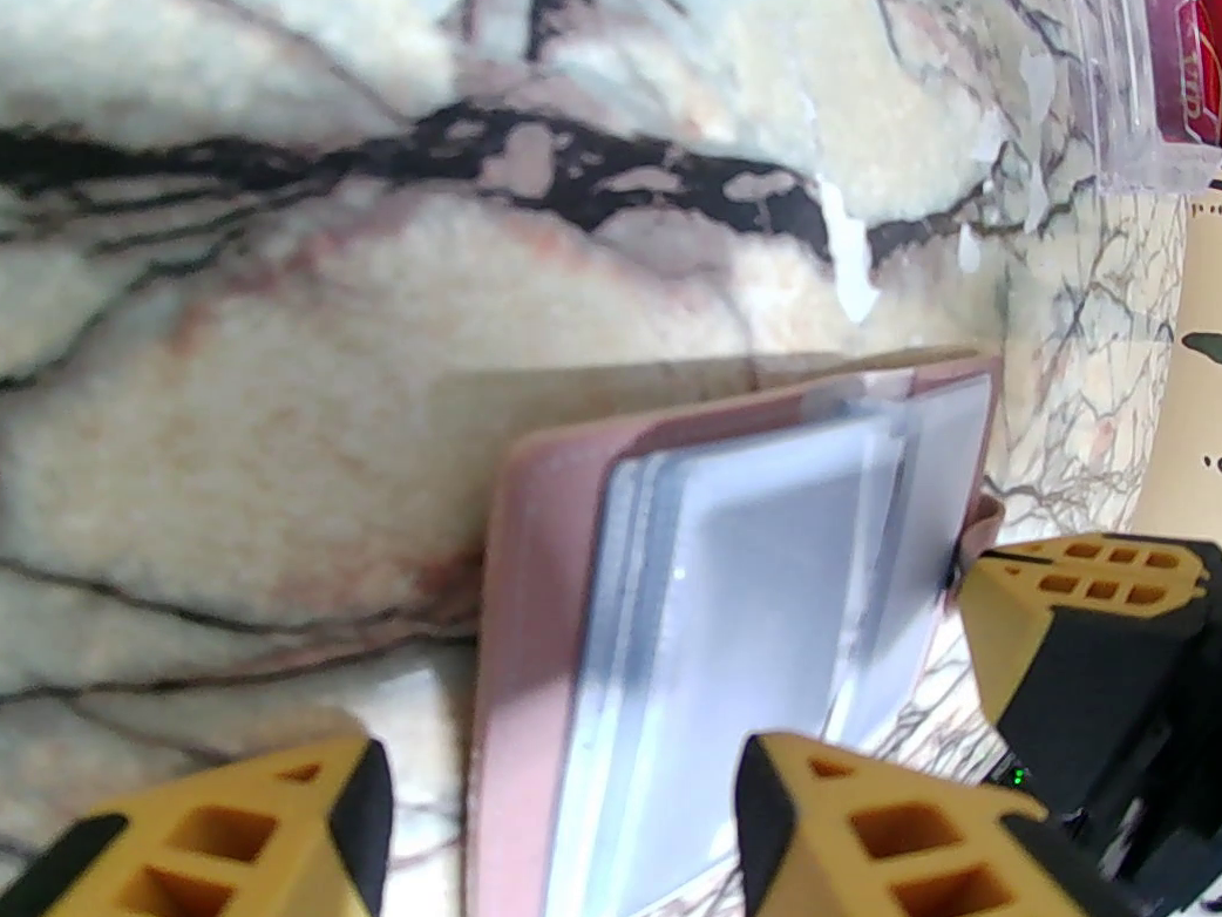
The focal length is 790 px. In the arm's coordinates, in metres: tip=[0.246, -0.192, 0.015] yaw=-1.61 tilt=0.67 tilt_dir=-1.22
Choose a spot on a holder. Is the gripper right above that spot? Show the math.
Holder: pixel (507, 646)
Spot straight below the gripper: (503, 722)
Gap right in the picture ~ 0.001 m
Gap up in the picture ~ 0.012 m
Picture right, in the arm's axes = (cos(yaw), sin(yaw)) = (cos(-1.61), sin(-1.61)) = (-0.039, -0.999)
Picture up, in the arm's axes = (-sin(yaw), cos(yaw)) = (0.999, -0.039)
Move = gap right * picture right + gap up * picture up = 0.001 * (-0.039, -0.999) + 0.012 * (0.999, -0.039) = (0.012, -0.001) m
Target = tip + move = (0.246, -0.192) + (0.012, -0.001) = (0.258, -0.193) m
Distance to move = sqrt(0.012**2 + (-0.001)**2) = 0.012 m
Lined up (within 0.02 m)? 0.012 < 0.02, so yes
